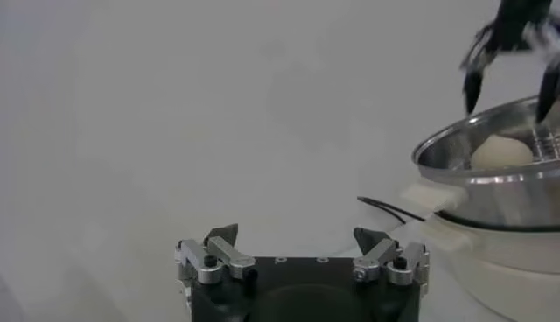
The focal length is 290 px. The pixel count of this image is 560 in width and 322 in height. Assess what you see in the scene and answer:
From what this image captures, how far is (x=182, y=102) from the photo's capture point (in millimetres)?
564

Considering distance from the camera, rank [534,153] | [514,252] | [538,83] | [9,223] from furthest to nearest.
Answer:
1. [538,83]
2. [9,223]
3. [534,153]
4. [514,252]

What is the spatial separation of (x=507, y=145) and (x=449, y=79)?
1.003ft

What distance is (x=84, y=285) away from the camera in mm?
558

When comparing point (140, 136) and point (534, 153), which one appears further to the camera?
point (140, 136)

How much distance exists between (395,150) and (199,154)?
437mm

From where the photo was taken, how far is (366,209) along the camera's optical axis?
675 mm

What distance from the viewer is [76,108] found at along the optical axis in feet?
1.722

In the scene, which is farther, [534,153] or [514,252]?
[534,153]

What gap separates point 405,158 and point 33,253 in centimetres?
79.1

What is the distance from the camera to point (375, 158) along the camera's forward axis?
66.3cm

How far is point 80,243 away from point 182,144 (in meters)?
0.270

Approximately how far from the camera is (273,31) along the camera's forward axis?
587mm

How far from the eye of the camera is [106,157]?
1.785 feet

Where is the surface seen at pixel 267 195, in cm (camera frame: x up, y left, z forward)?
(-6.4, 2.7, 62.1)

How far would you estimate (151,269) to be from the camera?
58.2 centimetres

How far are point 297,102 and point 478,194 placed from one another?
38.4cm

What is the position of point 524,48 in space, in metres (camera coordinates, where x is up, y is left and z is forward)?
(0.146, -0.305, 0.357)

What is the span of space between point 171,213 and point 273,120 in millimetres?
282

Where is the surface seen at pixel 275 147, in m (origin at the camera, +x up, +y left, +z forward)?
(0.039, 0.010, 0.612)

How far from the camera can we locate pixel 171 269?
0.592 metres

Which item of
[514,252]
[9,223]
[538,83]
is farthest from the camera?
[538,83]

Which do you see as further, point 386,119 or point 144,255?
point 386,119
